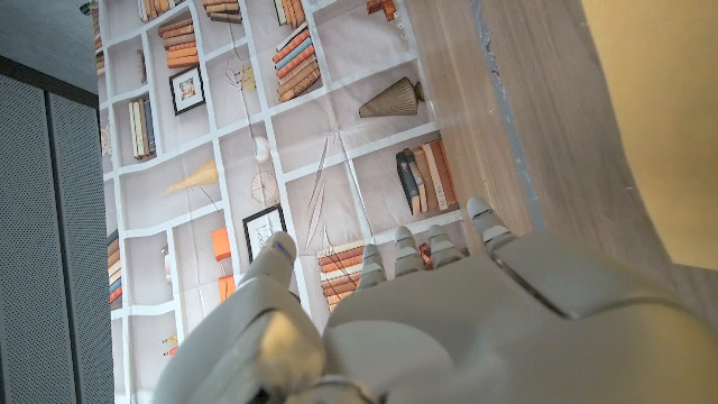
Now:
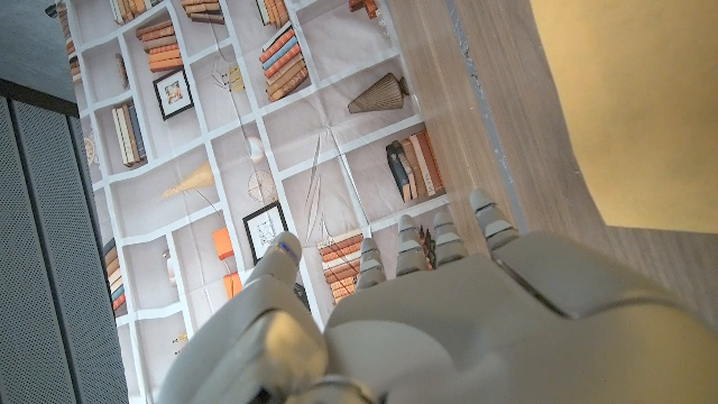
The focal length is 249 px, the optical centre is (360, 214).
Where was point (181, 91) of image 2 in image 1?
[194, 88]
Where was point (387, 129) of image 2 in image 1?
[399, 136]
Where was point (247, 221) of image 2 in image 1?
[247, 223]
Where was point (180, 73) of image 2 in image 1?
[195, 70]
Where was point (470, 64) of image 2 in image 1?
[491, 59]
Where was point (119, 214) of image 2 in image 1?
[125, 206]
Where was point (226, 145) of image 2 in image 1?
[232, 143]
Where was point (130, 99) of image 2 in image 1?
[146, 93]
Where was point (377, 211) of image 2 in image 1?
[382, 222]
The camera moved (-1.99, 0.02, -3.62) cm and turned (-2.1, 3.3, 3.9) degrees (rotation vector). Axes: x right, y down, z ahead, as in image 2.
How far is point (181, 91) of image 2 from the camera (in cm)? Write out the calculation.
Same point in image 1: (194, 88)
Lens distortion: small, but non-square pixels can throw off triangulation
Depth by eye ≈ 60.6 cm
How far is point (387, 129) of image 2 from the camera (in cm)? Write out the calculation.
Same point in image 1: (399, 136)
Lens distortion: small, but non-square pixels can throw off triangulation
Depth by eye ≈ 52.6 cm
